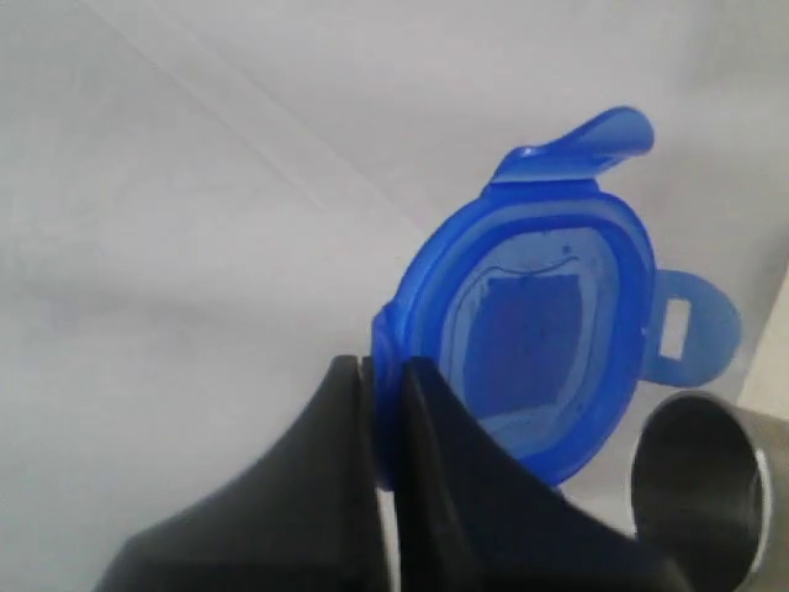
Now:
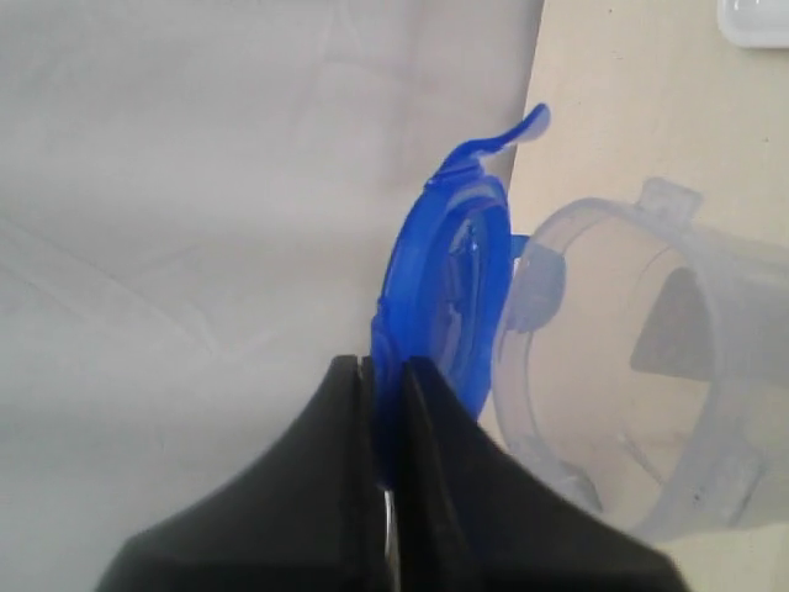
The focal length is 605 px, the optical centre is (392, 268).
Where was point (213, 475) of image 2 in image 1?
hidden
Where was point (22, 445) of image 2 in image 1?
[246, 342]
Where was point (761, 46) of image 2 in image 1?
out of view
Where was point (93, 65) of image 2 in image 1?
out of view
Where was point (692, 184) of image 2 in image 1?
out of view
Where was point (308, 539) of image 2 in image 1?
on the gripper
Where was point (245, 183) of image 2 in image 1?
[512, 62]
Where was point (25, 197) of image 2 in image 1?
[272, 63]
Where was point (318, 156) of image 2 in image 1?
[604, 31]
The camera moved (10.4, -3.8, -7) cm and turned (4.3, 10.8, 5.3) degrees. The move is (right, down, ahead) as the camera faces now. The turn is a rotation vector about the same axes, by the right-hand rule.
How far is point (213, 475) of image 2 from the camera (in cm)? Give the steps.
Same point in image 1: hidden, so can't triangulate
Depth by eye ≈ 49.7 cm
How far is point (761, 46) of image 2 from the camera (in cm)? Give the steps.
Same point in image 1: out of view, so can't triangulate
Depth by eye ≈ 29.7 cm
